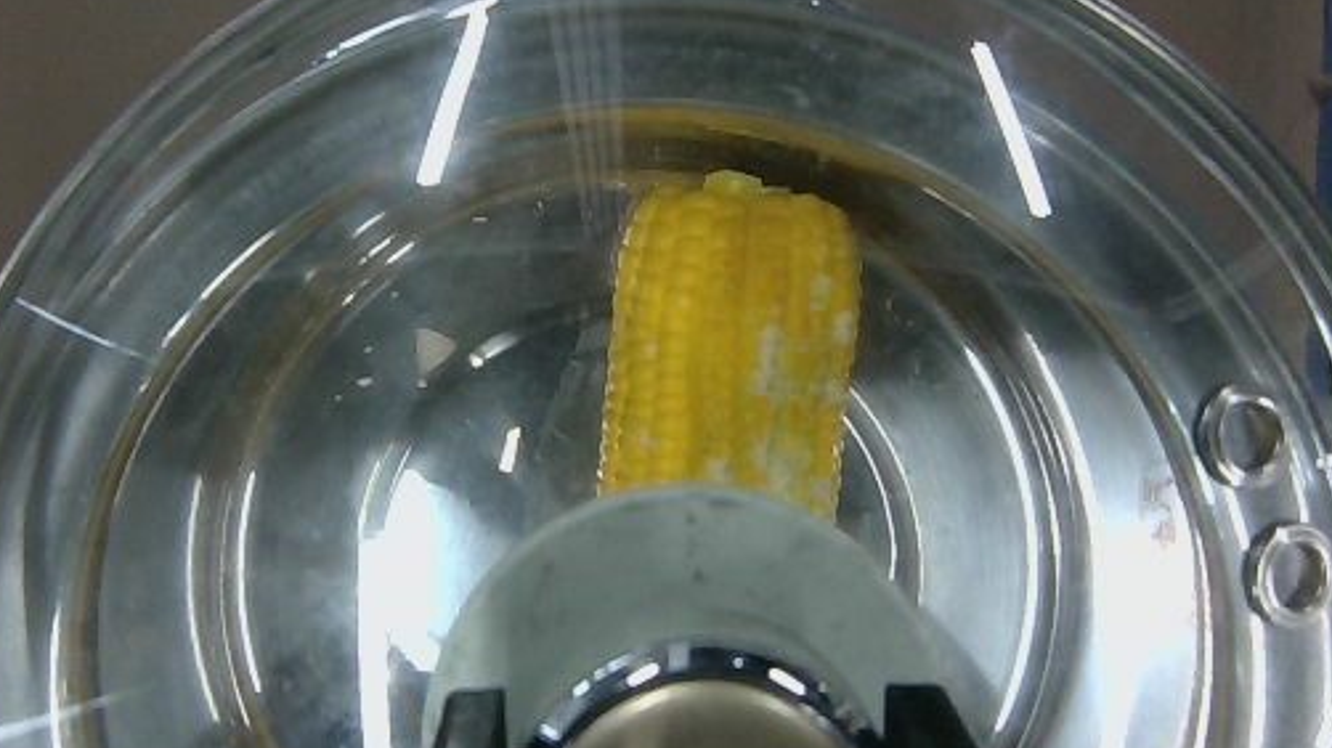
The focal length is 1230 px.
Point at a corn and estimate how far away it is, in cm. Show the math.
Location: (731, 338)
Edge pixels: (610, 324), (856, 353)
Size in the image = √((856 − 610)² + (353 − 324)²) = 248 px
Real size ≈ 5.0 cm
Distance from the camera = focal length × real size / size in the image = 1230 × 5.0 / 248 = 24.8 cm
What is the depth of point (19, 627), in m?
0.203
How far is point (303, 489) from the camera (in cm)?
27.1
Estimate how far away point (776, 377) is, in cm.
24.0
